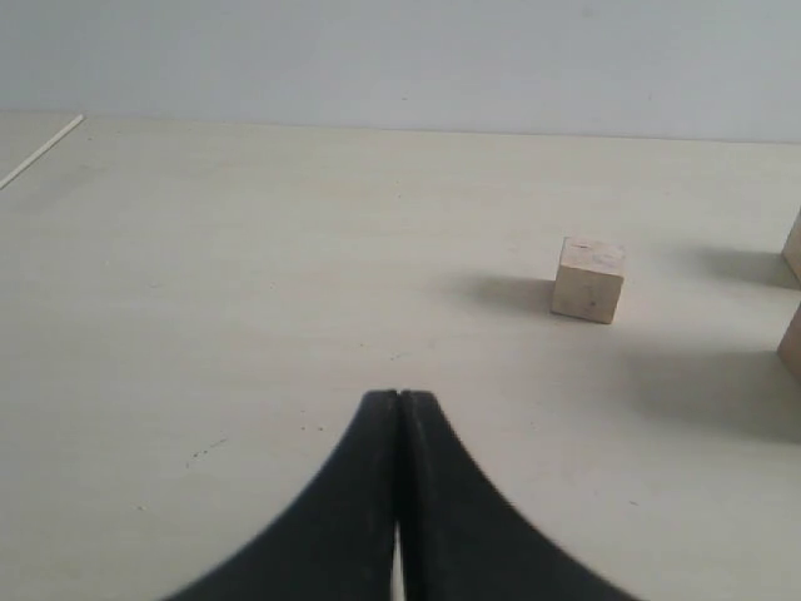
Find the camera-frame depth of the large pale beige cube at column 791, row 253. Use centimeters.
around 47.2 cm
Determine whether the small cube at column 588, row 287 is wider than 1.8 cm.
yep
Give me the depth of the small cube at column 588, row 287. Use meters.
around 0.398 m
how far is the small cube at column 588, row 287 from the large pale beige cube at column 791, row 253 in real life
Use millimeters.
around 192 mm
